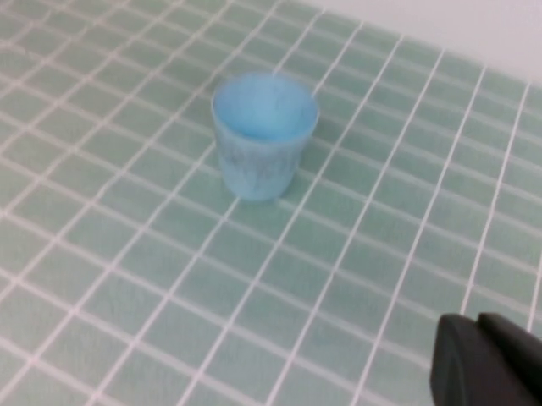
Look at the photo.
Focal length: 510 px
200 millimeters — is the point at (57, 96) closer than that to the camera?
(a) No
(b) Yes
(a)
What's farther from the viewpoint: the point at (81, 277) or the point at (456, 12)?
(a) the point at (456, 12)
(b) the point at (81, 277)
(a)
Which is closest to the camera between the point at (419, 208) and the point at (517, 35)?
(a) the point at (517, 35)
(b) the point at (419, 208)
(b)
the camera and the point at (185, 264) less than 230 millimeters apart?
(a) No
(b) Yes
(a)
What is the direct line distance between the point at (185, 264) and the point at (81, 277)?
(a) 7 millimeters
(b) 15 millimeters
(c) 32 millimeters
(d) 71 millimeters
(d)
